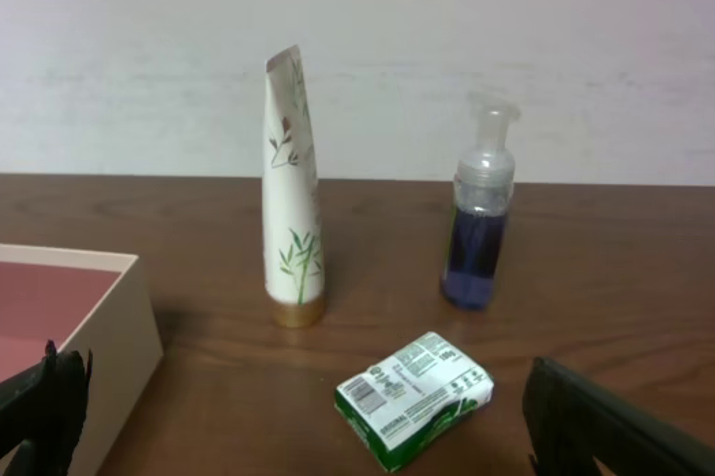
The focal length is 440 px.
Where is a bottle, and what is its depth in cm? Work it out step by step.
Pixel: (486, 168)
Opposite edges: (463, 307), (496, 104)
Span in pixels = sqrt((496 - 463)^2 + (307 - 104)^2) = 206 px
Physical span ≈ 16.6 cm
Depth = focal length * physical span / span in pixels = 440 * 16.6 / 206 = 35.5 cm
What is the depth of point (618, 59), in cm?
51.4
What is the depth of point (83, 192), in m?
0.61
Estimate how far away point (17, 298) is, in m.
0.33
